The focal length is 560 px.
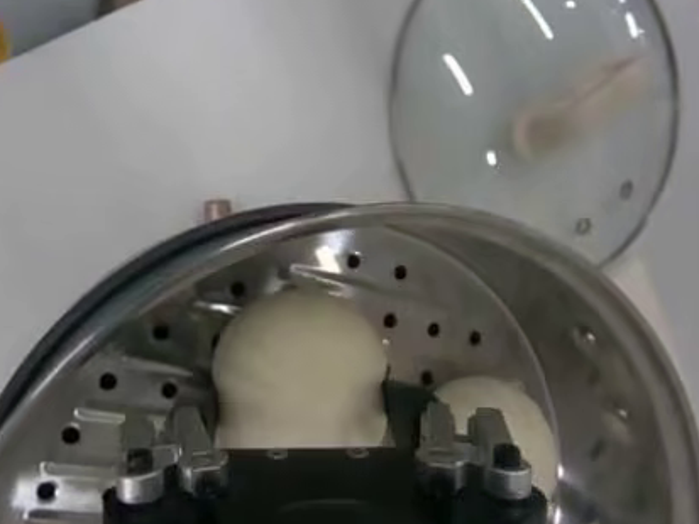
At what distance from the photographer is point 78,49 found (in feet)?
1.065

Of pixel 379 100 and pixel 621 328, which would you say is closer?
pixel 621 328

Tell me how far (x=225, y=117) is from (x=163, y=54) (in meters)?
0.056

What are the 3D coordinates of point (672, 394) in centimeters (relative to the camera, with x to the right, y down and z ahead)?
(12.8, 5.3, 23.8)

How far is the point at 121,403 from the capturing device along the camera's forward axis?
22.0 centimetres

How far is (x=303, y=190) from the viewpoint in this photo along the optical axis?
0.395 m

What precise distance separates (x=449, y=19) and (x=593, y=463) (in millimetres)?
324

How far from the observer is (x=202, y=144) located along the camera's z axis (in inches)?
14.25

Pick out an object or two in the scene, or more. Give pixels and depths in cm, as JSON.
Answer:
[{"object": "bun", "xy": [300, 362], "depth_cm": 22.5}]

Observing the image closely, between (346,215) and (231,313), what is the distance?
3.39 inches

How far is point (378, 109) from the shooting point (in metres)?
0.417

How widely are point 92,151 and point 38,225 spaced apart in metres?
0.057

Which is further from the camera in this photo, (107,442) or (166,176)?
(166,176)

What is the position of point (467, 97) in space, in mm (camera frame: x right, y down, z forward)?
(89, -127, 445)

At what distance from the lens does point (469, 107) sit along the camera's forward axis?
17.55 inches

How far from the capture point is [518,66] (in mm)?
463

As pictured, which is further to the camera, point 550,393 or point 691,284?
point 691,284

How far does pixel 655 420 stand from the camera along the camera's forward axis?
0.245 meters
